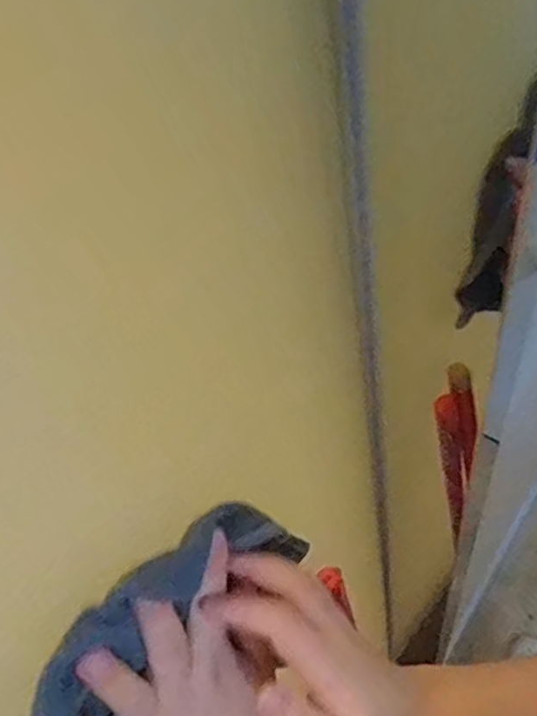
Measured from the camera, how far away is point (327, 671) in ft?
1.114

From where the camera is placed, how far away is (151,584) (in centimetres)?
31.2

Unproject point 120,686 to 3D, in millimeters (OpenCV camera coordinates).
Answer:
(-68, 153, 316)

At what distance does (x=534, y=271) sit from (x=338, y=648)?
1.020 meters

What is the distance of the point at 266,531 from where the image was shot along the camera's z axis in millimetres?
376

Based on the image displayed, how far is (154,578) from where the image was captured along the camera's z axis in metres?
0.313

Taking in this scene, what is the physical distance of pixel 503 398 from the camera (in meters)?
1.473

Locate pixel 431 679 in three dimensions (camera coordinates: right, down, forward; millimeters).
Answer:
(100, 200, 395)

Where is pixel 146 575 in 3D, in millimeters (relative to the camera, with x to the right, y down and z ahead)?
(-53, 98, 309)

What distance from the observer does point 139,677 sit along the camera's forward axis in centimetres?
32.8

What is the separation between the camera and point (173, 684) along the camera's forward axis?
0.343 meters

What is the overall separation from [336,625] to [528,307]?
106.5cm

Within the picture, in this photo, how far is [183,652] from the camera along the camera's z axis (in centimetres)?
34.1

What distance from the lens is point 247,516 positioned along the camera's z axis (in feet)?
1.208
